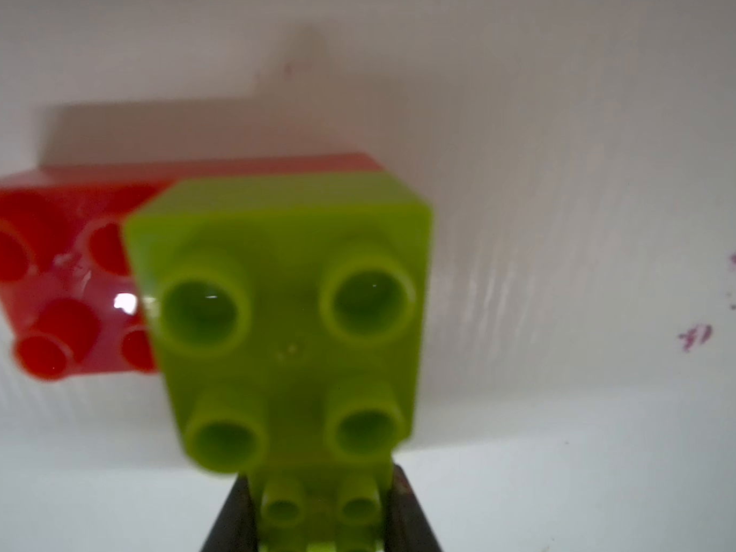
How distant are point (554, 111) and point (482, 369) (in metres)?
0.059

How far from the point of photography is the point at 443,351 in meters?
0.097

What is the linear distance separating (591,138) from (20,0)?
10.9 centimetres

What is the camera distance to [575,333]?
10.3cm

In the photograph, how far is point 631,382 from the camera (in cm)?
11.4

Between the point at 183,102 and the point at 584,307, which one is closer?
the point at 183,102

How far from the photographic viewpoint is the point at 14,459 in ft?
0.267

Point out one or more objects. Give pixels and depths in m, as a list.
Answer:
- small green brick (316, 529): 0.079 m

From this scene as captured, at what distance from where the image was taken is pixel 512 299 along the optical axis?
0.313ft

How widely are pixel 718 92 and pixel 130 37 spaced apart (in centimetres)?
11.6

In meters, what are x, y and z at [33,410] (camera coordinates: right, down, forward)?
(-0.083, 0.031, 0.078)

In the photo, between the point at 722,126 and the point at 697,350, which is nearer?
the point at 722,126

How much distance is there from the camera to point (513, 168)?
0.271ft

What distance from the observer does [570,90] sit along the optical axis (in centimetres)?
7.9

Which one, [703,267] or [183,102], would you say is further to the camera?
[703,267]

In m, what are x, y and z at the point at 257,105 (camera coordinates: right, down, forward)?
(-0.021, -0.030, 0.067)

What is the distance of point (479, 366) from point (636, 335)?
0.141 feet

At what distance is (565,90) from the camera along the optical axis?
0.079 meters
